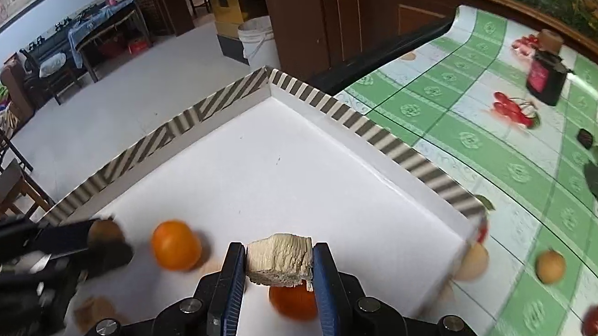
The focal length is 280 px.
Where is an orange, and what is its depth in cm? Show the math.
Position in the image: (175, 245)
Edges: (164, 221), (188, 271)
Size in the image = sqrt((188 - 164)^2 + (271 - 221)^2) = 55 px
Physical size ≈ 3.5 cm
Distance = focal length * physical size / size in the image = 280 * 3.5 / 55 = 17.8 cm
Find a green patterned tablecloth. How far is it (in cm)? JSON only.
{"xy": [454, 112], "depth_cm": 24.1}
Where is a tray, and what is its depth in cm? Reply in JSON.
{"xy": [294, 158], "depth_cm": 22.6}
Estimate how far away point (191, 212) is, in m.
0.21
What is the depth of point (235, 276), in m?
0.10
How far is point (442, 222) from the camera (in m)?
0.17
